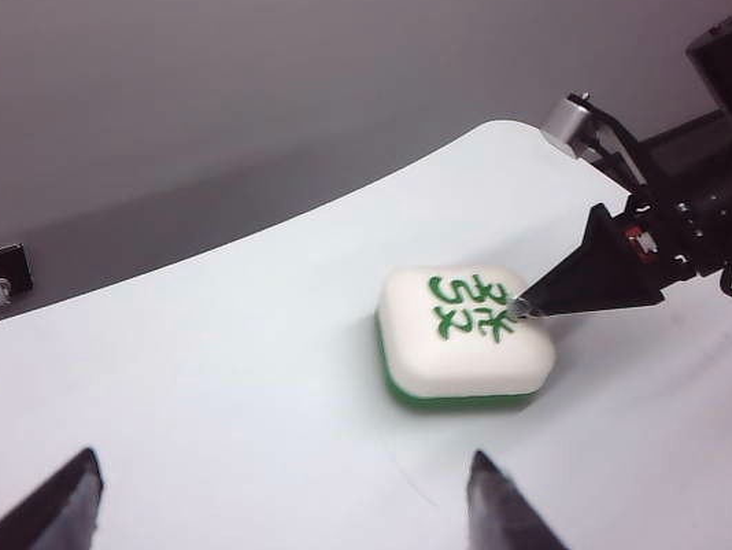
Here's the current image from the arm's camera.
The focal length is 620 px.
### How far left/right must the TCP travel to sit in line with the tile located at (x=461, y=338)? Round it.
right: 3 inches

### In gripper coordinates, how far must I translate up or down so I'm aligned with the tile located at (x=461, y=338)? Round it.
down: 6 inches

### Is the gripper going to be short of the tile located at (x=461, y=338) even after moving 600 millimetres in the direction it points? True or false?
false

